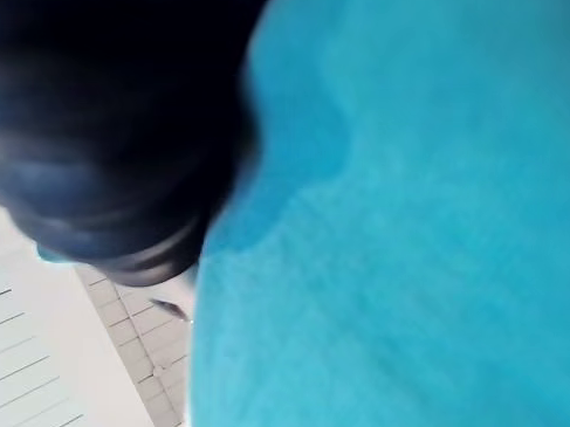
* **the teal cloth @ (455, 220) z distance from camera:** 5.2 centimetres
* **point-to-point distance the point at (550, 23)–the point at (478, 421):** 6.4 centimetres
* **measured depth of the point at (379, 398):** 6.3 centimetres
* **depth reading for the point at (478, 421):** 5.9 centimetres
* **the point at (317, 222) distance from lens:** 6.1 centimetres
* **estimated 3D distance, the point at (317, 222) to the teal cloth @ (455, 220):** 2.1 centimetres
* **camera-to-point at (0, 13) distance:** 4.3 centimetres
